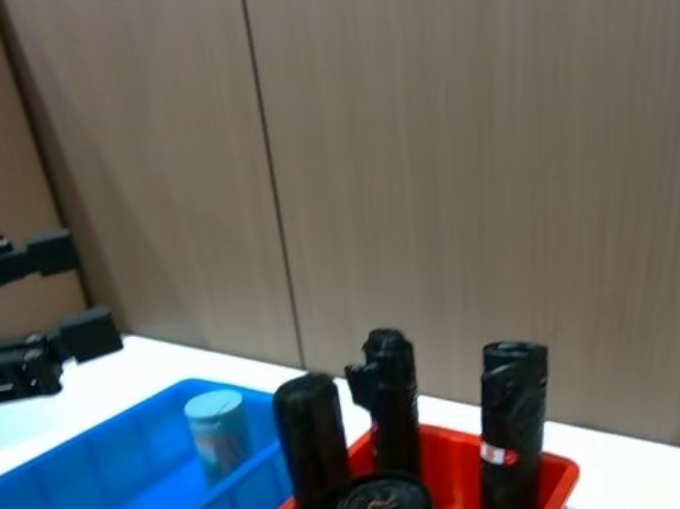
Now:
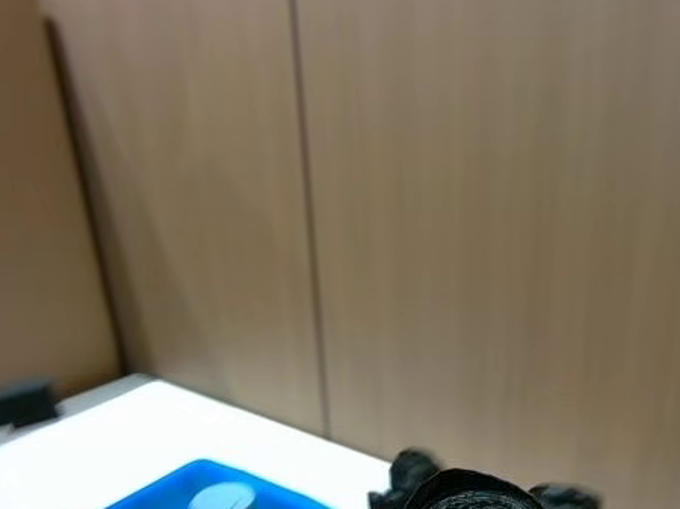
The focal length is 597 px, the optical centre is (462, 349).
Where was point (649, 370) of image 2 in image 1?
[588, 260]
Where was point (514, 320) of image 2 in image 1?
[467, 230]
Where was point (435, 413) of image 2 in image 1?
[402, 328]
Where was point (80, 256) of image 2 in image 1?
[46, 217]
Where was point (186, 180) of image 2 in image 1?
[147, 131]
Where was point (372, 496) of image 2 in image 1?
[349, 368]
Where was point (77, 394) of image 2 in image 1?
hidden
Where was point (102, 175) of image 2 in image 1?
[61, 135]
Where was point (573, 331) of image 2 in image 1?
[519, 233]
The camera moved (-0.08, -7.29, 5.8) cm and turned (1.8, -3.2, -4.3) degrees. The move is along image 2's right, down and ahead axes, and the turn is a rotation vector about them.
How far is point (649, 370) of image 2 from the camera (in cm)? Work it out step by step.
In image 1: (588, 260)
Lens distortion: small
Corrected for the turn = (588, 260) rotated by (-1.8, 3.2, 4.3) degrees = (628, 289)
Parallax in y = 289 - 370 = -81 px
Pixels from centre = 289 - 349 = -60 px
Depth = (focal length · move down - pixels from centre · move ahead) / parallax = (597 · (-7.29) - (-60) · 5.8) / (-81) = (-4352.13 - (-348)) / (-81) = -4004.13 / (-81) = 49.4 cm
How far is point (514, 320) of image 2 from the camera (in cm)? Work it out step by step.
In image 1: (467, 230)
Lens distortion: small
Corrected for the turn = (467, 230) rotated by (-1.8, 3.2, 4.3) degrees = (508, 251)
Parallax in y = 251 - 320 = -69 px
Pixels from centre = 251 - 349 = -98 px
Depth = (focal length · move down - pixels from centre · move ahead) / parallax = (597 · (-7.29) - (-98) · 5.8) / (-69) = (-4352.13 - (-568.4)) / (-69) = -3783.73 / (-69) = 54.8 cm
